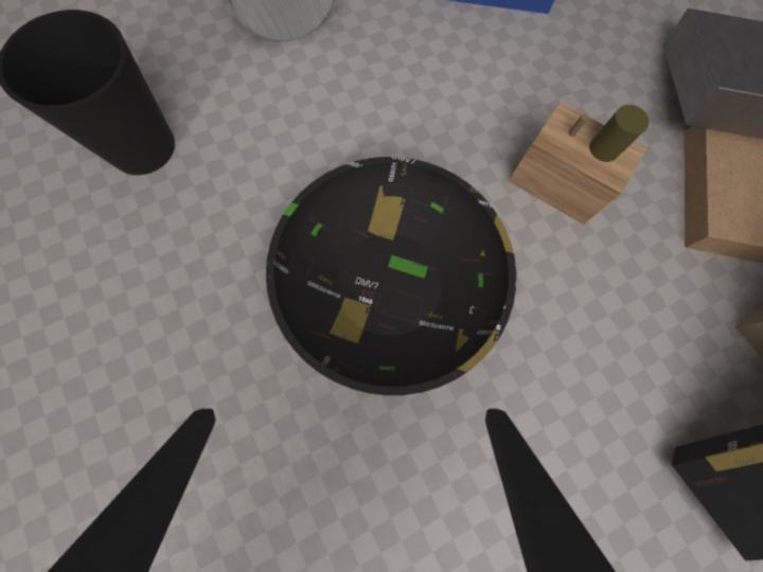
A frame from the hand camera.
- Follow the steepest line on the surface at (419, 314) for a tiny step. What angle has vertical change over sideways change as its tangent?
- 0 degrees
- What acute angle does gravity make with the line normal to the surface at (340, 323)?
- 34 degrees
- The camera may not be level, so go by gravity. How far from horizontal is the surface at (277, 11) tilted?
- 90 degrees
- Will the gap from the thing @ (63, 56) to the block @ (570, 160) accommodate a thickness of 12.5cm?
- yes
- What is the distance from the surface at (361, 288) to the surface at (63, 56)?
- 24.5cm
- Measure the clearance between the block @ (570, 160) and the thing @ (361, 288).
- 5.0cm
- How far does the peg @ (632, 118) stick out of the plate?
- 3.0cm
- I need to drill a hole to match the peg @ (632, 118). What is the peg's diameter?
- 2.0cm
